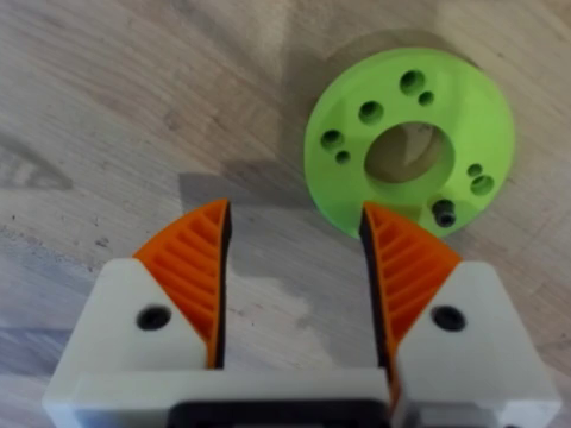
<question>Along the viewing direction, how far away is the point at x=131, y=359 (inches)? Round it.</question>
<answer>That's 4 in.</answer>
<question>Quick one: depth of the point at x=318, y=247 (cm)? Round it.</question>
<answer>23 cm or so.</answer>
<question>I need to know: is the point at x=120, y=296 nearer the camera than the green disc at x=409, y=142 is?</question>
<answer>Yes.</answer>
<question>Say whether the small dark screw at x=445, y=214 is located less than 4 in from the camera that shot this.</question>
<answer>No.</answer>
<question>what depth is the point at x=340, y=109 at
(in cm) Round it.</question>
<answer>About 17 cm from the camera.</answer>
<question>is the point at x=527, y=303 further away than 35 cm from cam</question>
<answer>No.</answer>
